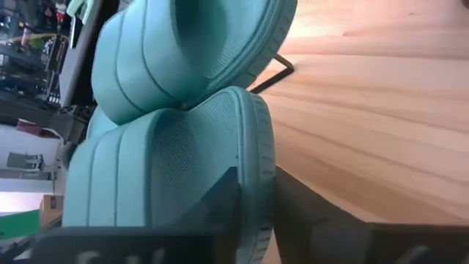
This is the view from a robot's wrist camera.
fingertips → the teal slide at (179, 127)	2.0 inches
